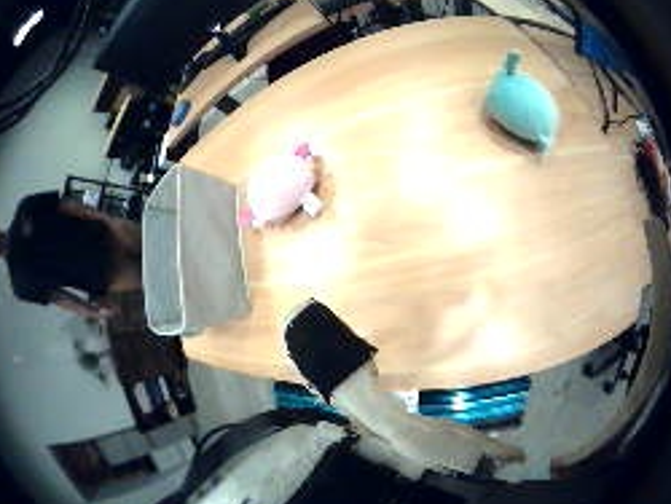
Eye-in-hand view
[request] Give the depth of pixel (484,207) relative to the camera. Reply in plain English.
[reply] Pixel (484,207) sits 25.5 cm from the camera.
[request] What's the distance from my viewpoint to pixel (146,277)? Reply in plain English.
[reply] The distance between the lens and pixel (146,277) is 37.1 cm.
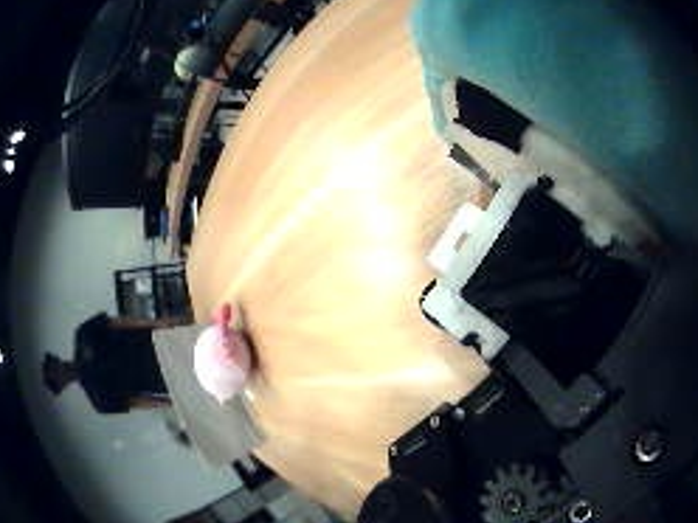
[request] Give the depth of pixel (192,355) relative to the camera. Reply in plain English.
[reply] Pixel (192,355) sits 39.4 cm from the camera.
[request] What's the distance from my viewpoint to pixel (195,330)? Reply in plain English.
[reply] The distance between the lens and pixel (195,330) is 42.5 cm.
